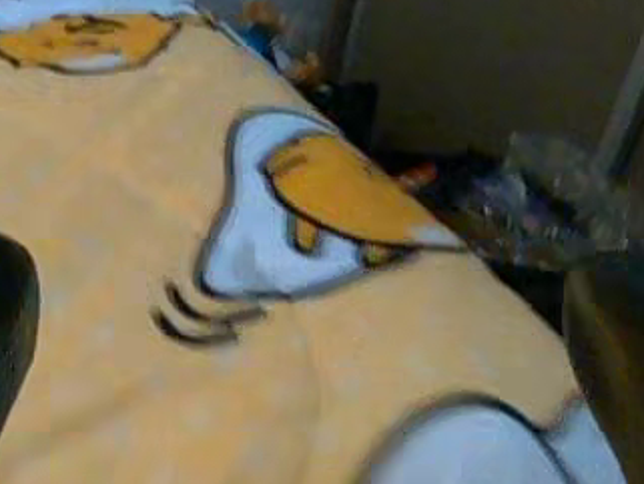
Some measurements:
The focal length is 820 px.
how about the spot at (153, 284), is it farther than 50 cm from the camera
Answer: no
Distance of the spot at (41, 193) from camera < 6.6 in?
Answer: no
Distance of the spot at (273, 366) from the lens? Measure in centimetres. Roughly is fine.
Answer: 31
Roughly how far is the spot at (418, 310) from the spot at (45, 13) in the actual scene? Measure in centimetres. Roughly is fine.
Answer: 37
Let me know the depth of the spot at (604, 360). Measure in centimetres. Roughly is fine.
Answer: 10
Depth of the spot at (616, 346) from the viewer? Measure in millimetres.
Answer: 95
